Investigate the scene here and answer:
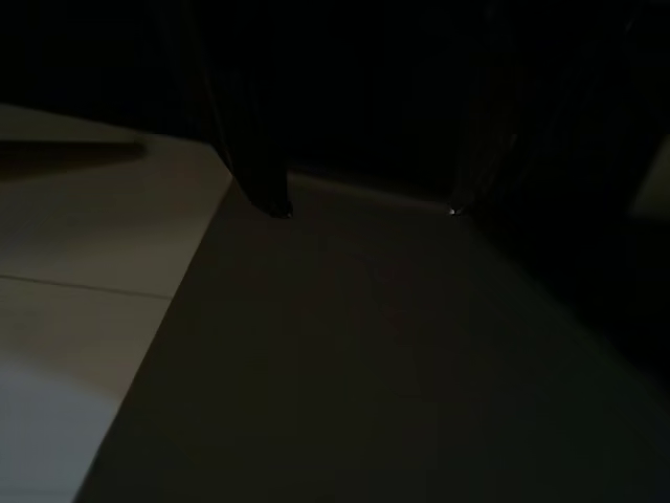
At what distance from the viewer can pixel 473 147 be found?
0.09 metres

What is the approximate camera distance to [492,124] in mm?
82

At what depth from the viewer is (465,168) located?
0.325 ft

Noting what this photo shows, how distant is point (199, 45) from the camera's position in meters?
0.06
